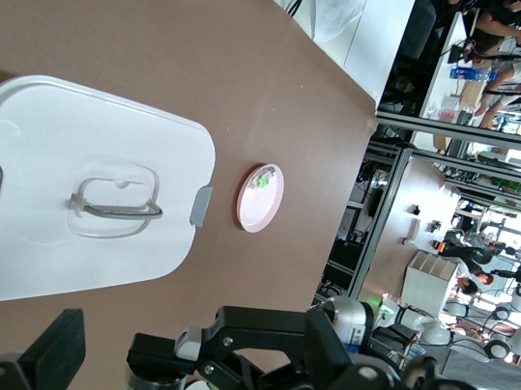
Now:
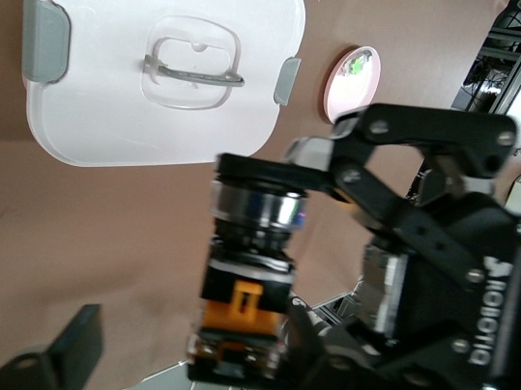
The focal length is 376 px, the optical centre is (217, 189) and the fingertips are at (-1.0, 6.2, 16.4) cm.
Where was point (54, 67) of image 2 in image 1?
out of view
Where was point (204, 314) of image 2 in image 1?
out of view
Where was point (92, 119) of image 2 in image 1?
[15, 255]
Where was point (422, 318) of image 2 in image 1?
out of view
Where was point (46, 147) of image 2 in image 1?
out of view
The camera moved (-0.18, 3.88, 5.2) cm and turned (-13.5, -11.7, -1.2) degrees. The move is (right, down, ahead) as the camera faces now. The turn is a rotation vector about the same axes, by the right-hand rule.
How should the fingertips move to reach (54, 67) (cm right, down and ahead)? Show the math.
In image 1: out of view, so can't triangulate
Estimated depth ~ 32.5 cm
Right of the camera ~ -14.2 cm
Down from the camera ~ -10.7 cm
From the fingertips = (right, down, depth) - fingertips = (-14.2, -10.7, 32.5) - (-1.0, 6.2, 16.4) = (-13.2, -16.9, 16.1) cm
Between the fingers? no
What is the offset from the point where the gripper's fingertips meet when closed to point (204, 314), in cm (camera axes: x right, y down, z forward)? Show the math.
In image 1: out of view, so can't triangulate
Estimated depth ~ 16.7 cm
Right of the camera = (x - centre x) * depth / focal length = (204 - 217) * 16.7 / 376 = -0.6 cm
Down from the camera = (y - centre y) * depth / focal length = (314 - 189) * 16.7 / 376 = 5.6 cm
From the fingertips = (right, down, depth) - fingertips = (-0.6, 5.6, 16.7) - (-1.0, 6.2, 16.4) = (0.4, -0.6, 0.3) cm
Between the fingers? yes
